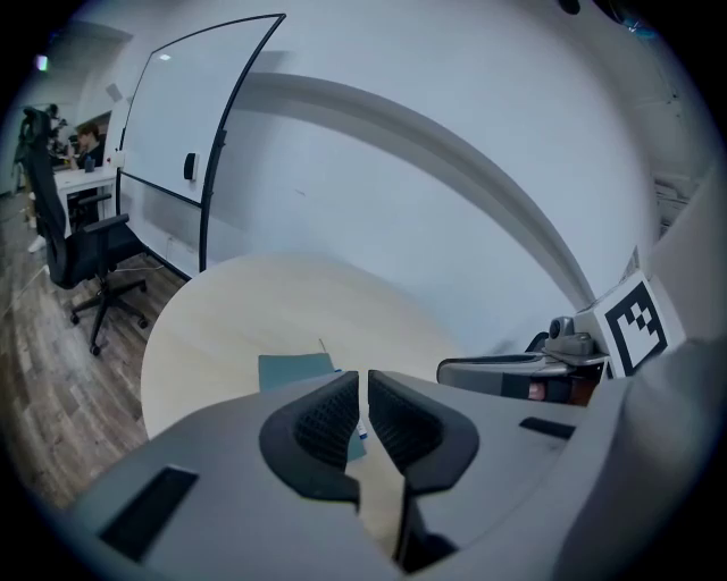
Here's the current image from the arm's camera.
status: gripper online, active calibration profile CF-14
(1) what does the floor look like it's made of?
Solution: it looks like wood planks, or something made to look like wood.
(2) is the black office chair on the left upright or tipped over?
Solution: upright
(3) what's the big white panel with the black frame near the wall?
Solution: a whiteboard
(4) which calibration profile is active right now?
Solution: the active calibration profile is CF-14.
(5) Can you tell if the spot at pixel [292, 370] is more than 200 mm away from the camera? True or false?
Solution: true
